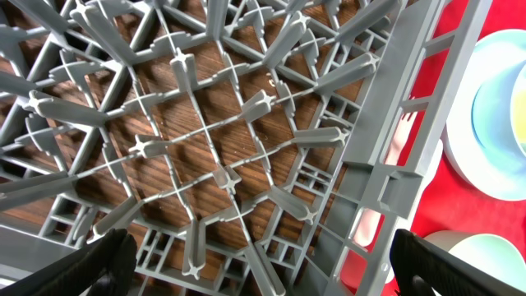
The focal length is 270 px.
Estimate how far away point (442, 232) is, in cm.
28.0
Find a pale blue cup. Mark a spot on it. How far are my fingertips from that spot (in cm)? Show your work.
Where the fingertips would meet: at (260, 243), depth ≈ 9.5 cm
Pale blue cup: at (505, 153), depth ≈ 27.0 cm
Ahead = object depth - fingertip depth = 27.0 - 9.5 = 17.5 cm
Right of the fingertips ≈ 24.8 cm
Down from the fingertips ≈ -2.9 cm
Straight-line distance = √(ahead² + right² + down²) = √(17.5² + 24.8² + (-2.9)²) = 30.5 cm
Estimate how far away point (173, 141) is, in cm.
21.3
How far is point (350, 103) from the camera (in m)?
0.247
